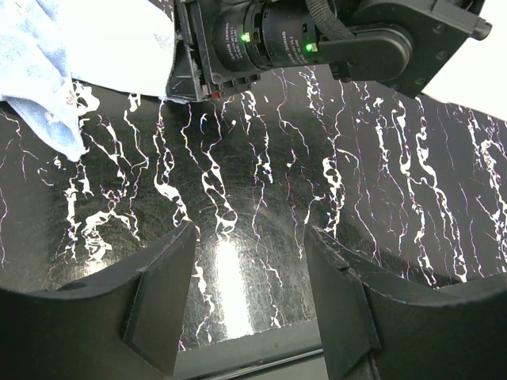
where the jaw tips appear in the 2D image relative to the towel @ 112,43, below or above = below
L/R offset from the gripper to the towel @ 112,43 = 7 in to the left
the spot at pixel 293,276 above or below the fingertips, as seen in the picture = below
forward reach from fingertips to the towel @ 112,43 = 11 in
